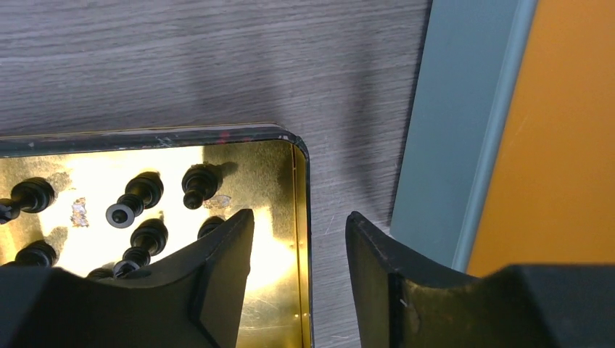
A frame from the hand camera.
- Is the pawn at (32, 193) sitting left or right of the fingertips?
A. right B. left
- B. left
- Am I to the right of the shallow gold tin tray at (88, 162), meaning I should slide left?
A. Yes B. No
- A. Yes
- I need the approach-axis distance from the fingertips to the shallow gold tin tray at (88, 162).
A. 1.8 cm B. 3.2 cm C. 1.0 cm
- B. 3.2 cm
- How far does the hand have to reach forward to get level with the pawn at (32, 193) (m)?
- 0.016 m.
